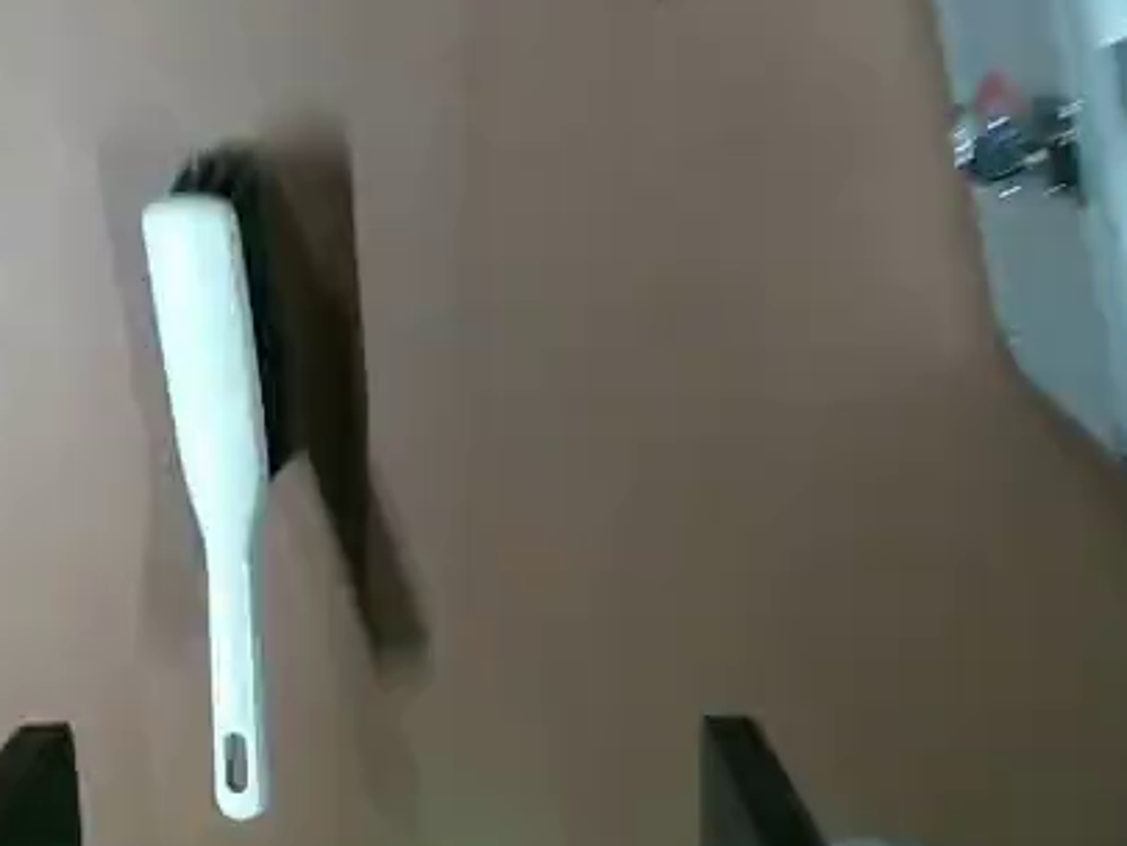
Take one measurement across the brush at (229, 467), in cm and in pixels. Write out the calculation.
Physical span ≈ 28.3 cm
Edges: (196, 160), (266, 805)
Apparent span = √((266 - 196)² + (805 - 160)²) = 649 px
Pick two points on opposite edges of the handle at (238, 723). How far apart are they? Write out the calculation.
Physical span ≈ 11.3 cm
Edges: (232, 560), (242, 819)
Apparent span = √((242 - 232)² + (819 - 560)²) = 259 px
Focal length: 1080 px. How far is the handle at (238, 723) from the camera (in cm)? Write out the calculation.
Depth = focal length · physical span / apparent span = 1080 · 11.3 / 259 = 47.1 cm
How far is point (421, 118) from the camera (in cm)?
45.1
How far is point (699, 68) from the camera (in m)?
0.436
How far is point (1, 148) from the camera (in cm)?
46.7
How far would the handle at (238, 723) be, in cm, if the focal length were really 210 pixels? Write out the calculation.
Depth = focal length · physical span / apparent span = 210 · 11.3 / 259 = 9.2 cm
